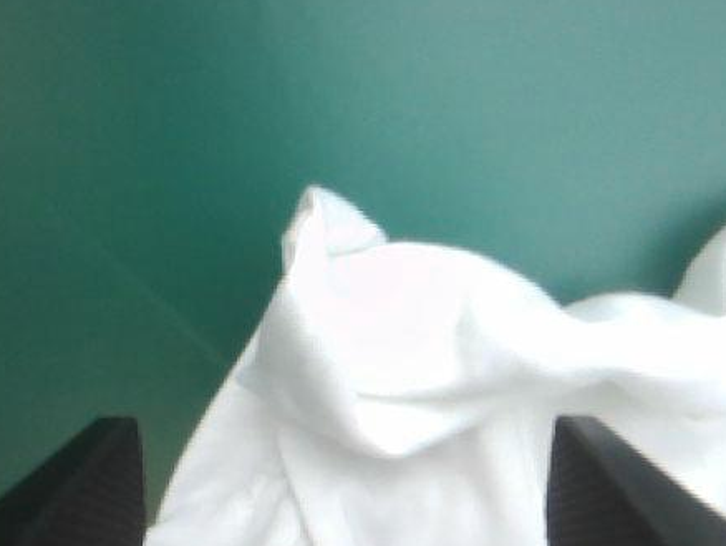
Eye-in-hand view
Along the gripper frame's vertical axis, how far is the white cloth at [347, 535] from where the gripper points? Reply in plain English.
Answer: The up/down offset of the white cloth at [347, 535] from the tool axis, in the tool frame, is 0.05 m down.
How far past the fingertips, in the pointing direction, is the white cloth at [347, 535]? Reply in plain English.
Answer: The white cloth at [347, 535] lies ahead of the gripper tips, along the gripper axis, by 0.04 m.
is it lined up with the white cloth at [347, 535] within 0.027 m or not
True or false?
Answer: false
